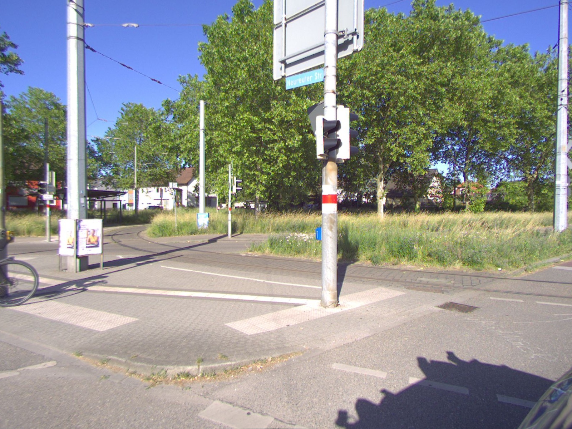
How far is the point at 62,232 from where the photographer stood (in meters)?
8.77

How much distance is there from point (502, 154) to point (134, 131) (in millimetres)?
48287

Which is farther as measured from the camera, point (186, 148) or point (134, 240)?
point (186, 148)

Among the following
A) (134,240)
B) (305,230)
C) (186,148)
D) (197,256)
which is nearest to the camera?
(197,256)

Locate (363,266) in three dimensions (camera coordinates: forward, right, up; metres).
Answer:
(9.35, 2.02, -1.30)

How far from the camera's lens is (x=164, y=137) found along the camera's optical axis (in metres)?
30.6

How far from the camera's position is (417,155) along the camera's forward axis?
25.7 m

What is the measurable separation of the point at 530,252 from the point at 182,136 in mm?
28053

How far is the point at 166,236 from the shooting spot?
18679mm

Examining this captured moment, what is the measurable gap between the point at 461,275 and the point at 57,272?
9257mm

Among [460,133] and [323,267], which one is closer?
[323,267]

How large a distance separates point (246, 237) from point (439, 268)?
1033 centimetres

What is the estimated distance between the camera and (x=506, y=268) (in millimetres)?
8834

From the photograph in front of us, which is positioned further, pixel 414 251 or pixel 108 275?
pixel 414 251

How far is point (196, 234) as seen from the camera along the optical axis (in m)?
18.7

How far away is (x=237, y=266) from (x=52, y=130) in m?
48.2

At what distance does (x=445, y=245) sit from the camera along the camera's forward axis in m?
9.88

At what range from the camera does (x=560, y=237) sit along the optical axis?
40.8 feet

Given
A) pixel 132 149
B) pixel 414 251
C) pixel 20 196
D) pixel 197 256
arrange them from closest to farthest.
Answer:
1. pixel 414 251
2. pixel 197 256
3. pixel 132 149
4. pixel 20 196

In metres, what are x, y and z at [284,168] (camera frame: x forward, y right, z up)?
(24.01, -0.12, 2.99)

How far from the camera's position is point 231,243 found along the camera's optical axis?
1575 centimetres

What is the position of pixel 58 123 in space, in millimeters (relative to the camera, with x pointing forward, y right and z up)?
(42113, -27485, 10645)

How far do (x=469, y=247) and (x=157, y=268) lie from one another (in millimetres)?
8381
